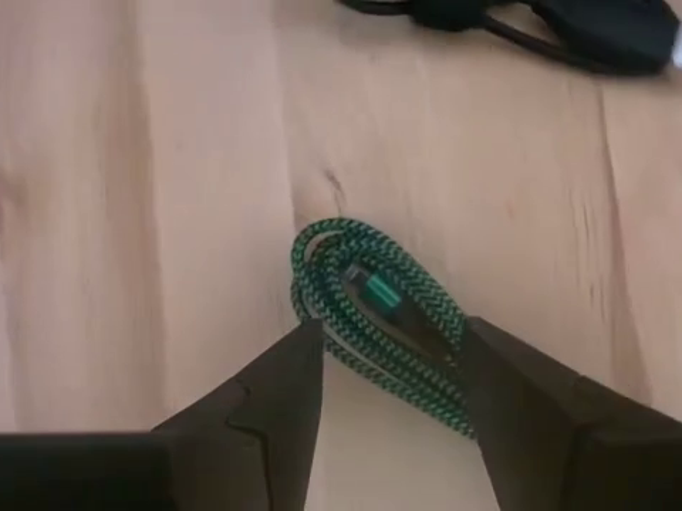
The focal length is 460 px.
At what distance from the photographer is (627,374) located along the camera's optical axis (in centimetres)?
12.8

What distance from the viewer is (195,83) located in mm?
140

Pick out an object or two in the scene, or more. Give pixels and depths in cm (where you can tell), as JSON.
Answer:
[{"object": "green braided cable coil", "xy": [377, 312]}, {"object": "USB plug", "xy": [583, 36], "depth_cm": 12.1}]

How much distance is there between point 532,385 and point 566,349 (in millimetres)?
67

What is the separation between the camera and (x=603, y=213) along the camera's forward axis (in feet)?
0.424

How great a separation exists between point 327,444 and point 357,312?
42 mm

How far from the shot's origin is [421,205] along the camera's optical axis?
0.134 m

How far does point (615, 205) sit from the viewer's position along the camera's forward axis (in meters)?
0.129

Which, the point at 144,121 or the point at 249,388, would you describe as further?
the point at 144,121

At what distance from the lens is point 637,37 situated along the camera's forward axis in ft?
0.387

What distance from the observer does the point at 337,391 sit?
134 mm

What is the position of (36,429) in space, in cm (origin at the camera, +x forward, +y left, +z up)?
(14.2, 9.3, -5.4)

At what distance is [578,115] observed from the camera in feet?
0.428

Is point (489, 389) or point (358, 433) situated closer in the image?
point (489, 389)

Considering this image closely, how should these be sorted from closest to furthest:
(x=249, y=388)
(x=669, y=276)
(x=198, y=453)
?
1. (x=198, y=453)
2. (x=249, y=388)
3. (x=669, y=276)

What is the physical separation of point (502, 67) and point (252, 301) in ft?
0.329

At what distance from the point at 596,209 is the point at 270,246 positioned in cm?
9.5

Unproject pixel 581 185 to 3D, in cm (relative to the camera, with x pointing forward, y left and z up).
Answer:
(13.0, -6.9, 2.0)
